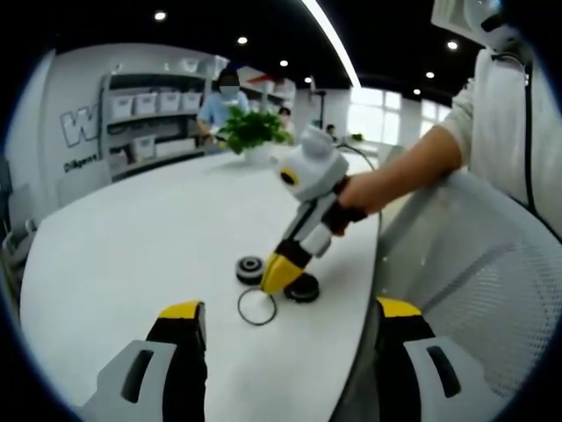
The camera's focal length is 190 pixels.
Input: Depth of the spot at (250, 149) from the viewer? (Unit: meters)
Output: approx. 0.866 m
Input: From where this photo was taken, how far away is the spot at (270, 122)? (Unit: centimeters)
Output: approx. 81.9 cm
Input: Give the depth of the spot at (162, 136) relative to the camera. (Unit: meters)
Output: approx. 2.072 m
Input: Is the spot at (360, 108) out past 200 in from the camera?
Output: no
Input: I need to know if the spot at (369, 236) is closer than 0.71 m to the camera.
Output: yes
